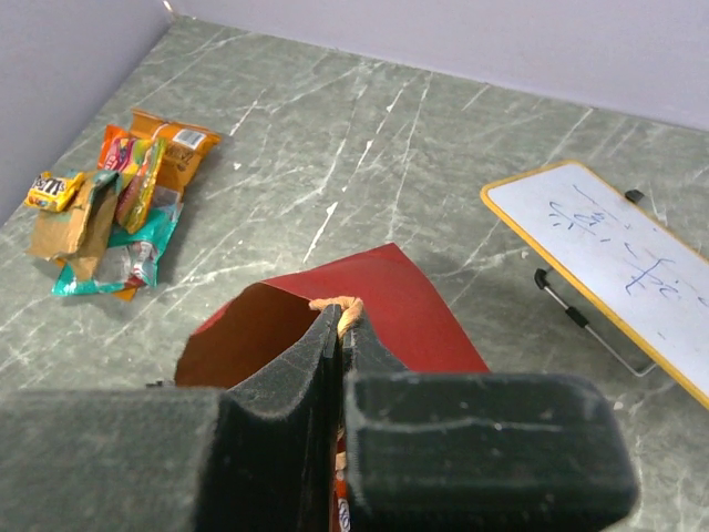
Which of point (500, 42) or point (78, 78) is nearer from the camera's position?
point (500, 42)

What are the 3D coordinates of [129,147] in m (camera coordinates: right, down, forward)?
(-0.333, -0.164, 0.616)

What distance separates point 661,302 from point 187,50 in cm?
84.4

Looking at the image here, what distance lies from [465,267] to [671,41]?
1.148 feet

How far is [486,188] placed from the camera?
0.437 m

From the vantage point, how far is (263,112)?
708 millimetres

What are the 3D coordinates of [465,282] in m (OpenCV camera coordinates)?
(0.127, 0.024, 0.537)

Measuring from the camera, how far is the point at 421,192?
59.9 centimetres

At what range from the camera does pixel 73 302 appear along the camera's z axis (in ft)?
2.021

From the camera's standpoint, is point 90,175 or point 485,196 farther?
point 90,175

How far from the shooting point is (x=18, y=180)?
28.50 inches

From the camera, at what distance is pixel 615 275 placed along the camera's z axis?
40.2 centimetres

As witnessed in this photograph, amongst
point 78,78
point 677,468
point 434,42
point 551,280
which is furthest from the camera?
point 78,78

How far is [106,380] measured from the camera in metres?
0.559

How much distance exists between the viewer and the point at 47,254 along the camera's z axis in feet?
1.896

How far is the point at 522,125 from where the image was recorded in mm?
618

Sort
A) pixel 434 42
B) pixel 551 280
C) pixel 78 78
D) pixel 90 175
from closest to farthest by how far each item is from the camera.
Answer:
1. pixel 551 280
2. pixel 90 175
3. pixel 434 42
4. pixel 78 78

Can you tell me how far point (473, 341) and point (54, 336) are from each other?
56.4 cm

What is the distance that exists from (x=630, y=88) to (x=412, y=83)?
11.91 inches

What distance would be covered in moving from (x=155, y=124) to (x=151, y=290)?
0.268m

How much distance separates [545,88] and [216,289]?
0.548m

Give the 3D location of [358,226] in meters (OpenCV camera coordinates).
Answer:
(-0.006, -0.049, 0.592)

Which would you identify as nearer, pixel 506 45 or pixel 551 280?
pixel 551 280
